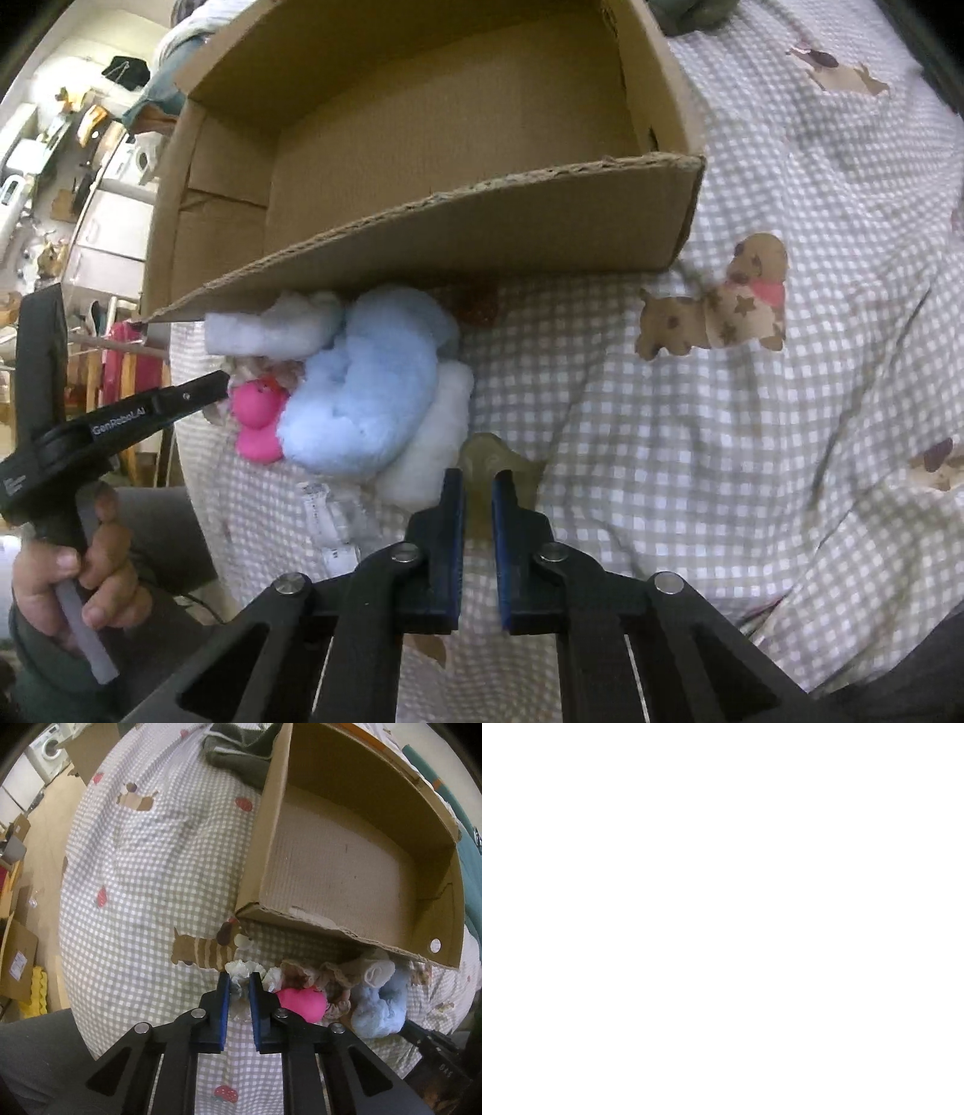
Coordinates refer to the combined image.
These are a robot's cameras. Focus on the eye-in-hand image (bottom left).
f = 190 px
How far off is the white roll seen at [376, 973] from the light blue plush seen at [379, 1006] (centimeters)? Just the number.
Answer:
5.8
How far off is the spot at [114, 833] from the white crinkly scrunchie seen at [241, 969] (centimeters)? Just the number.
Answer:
21.4
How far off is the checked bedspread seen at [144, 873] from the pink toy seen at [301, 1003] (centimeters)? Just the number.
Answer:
17.9
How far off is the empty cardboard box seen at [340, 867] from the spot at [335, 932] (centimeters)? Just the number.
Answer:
13.7
